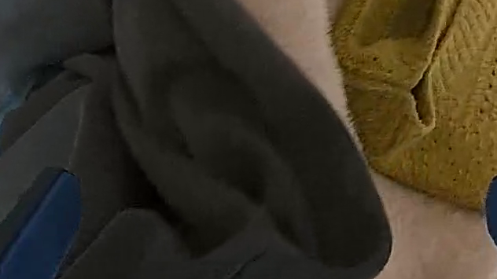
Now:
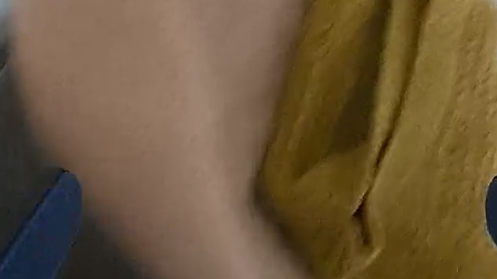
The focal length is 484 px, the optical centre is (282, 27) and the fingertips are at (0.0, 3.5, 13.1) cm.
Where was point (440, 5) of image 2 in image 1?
out of view
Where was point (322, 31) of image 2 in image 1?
out of view
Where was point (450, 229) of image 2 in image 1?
[486, 132]
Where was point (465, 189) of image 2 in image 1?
out of view
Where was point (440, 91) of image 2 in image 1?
[491, 4]
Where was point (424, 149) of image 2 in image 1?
[473, 51]
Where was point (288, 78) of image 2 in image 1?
out of view
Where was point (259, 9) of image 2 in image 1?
out of view
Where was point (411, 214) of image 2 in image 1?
[455, 109]
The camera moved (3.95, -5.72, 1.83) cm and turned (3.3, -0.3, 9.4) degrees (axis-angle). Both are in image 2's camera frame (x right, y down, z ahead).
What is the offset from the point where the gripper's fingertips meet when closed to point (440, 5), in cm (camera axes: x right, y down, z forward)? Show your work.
Match in image 1: out of view, so can't triangulate
Estimated depth ≈ 28.6 cm
Right of the camera ≈ 9.7 cm
Down from the camera ≈ -1.3 cm
From the fingertips = (right, down, depth) − fingertips = (9.7, -1.3, 28.6) − (0.0, 3.5, 13.1) = (9.7, -4.8, 15.5) cm
Between the fingers? no
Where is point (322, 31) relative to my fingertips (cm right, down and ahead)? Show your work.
Match in image 1: out of view, so can't triangulate
Estimated depth ≈ 26.6 cm
Right of the camera = (x − centre x) × depth ÷ focal length = (322 − 282) × 26.6 ÷ 484 = 2.2 cm
Down from the camera = (y − centre y) × depth ÷ focal length = (31 − 27) × 26.6 ÷ 484 = 0.2 cm
From the fingertips = (right, down, depth) − fingertips = (2.2, 0.2, 26.6) − (0.0, 3.5, 13.1) = (2.2, -3.3, 13.5) cm
Between the fingers? no
